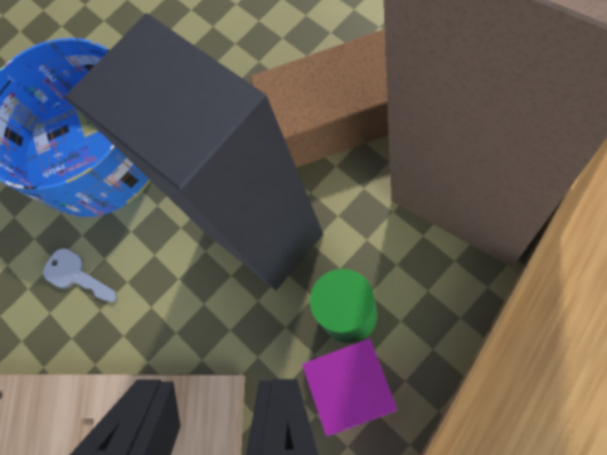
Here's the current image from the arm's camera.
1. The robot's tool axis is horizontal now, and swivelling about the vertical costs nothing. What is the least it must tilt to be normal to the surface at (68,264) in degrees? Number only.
90
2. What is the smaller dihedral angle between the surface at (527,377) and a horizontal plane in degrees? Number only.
0
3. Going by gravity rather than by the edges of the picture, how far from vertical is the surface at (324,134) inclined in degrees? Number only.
0
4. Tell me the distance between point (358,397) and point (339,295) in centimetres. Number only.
5
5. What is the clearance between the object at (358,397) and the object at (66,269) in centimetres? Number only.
12
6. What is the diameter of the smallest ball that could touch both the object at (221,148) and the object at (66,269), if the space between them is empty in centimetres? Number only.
6
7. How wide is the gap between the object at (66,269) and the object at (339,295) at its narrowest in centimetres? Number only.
12
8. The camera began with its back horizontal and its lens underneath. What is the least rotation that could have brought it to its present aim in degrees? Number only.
22
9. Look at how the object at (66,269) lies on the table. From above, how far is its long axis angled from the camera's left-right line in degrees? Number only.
31
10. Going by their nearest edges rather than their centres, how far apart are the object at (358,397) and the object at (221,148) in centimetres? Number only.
5
